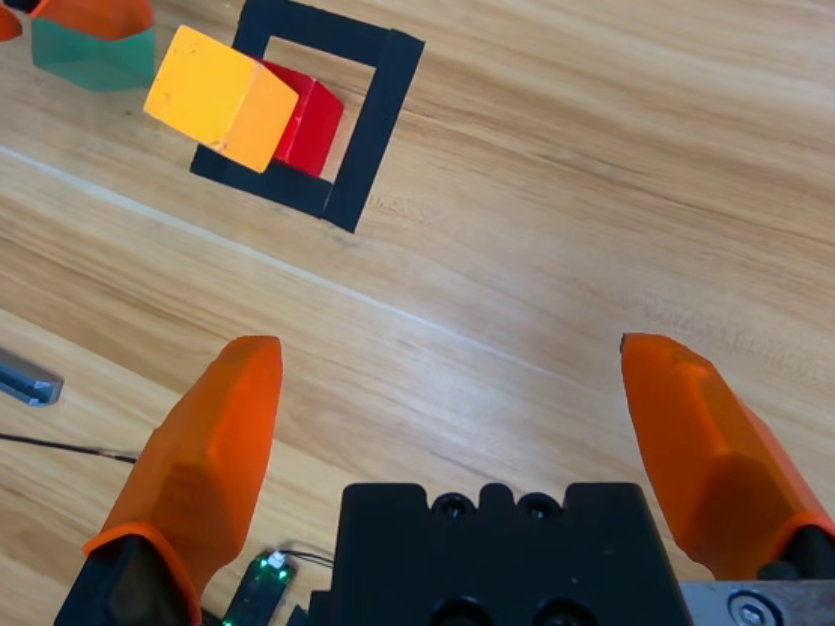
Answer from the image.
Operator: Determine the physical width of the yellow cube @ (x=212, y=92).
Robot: The yellow cube @ (x=212, y=92) is approximately 3.8 centimeters in width.
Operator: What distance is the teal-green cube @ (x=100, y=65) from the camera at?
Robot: In this image, the depth of the teal-green cube @ (x=100, y=65) is roughly 29.5 centimeters.
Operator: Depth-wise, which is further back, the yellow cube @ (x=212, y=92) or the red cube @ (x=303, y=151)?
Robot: When the yellow cube @ (x=212, y=92) and the red cube @ (x=303, y=151) are compared by camera distance, the farther is the red cube.
